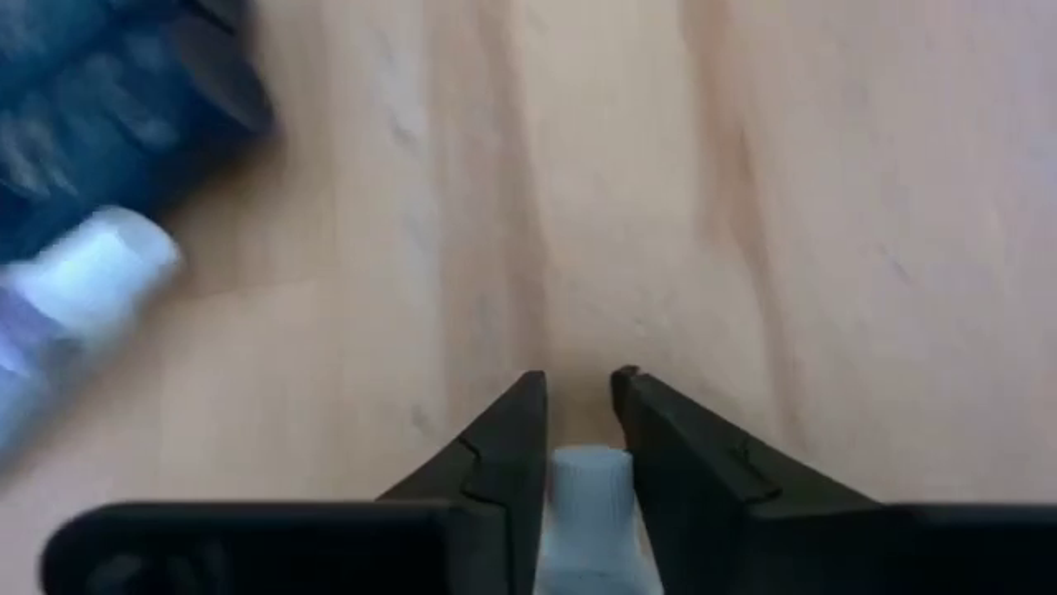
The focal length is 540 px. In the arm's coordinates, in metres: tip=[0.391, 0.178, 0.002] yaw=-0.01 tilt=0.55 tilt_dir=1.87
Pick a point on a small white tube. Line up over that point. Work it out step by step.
Small white tube: pixel (592, 511)
Where the gripper would land: (582, 391)
Error right in the picture ≈ 0.002 m
Error up in the picture ≈ -0.021 m
Picture right, in the arm's axes = (cos(yaw), sin(yaw)) = (cos(-0.01), sin(-0.01)) = (1.000, -0.010)
Picture up, in the arm's axes = (-sin(yaw), cos(yaw)) = (0.010, 1.000)
Move = error right * picture right + error up * picture up = 0.002 * (1.000, -0.010) + (-0.021) * (0.010, 1.000) = (0.002, -0.021) m
Target = tip + move = (0.391, 0.178) + (0.002, -0.021) = (0.393, 0.157) m
Distance to move = sqrt(0.002^2 + (-0.021)^2) = 0.021 m
Lined up before moving (within 0.02 m)? 0.021 >= 0.02, so no
